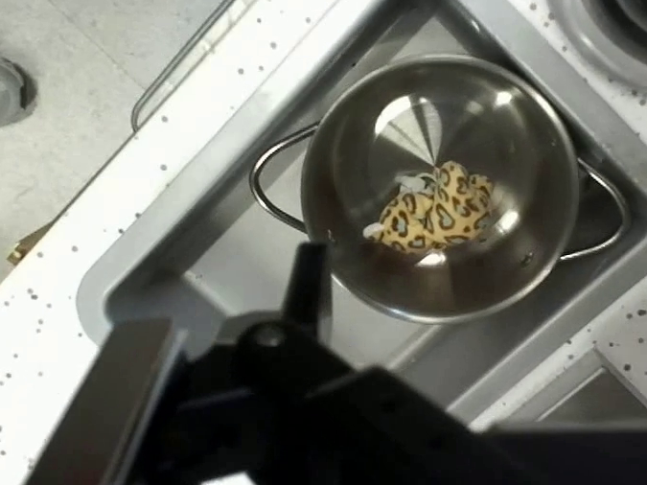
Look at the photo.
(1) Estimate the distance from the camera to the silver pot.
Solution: roughly 33.2 centimetres
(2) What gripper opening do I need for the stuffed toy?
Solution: roughly 4.1 centimetres
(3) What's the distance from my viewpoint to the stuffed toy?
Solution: roughly 33.9 centimetres
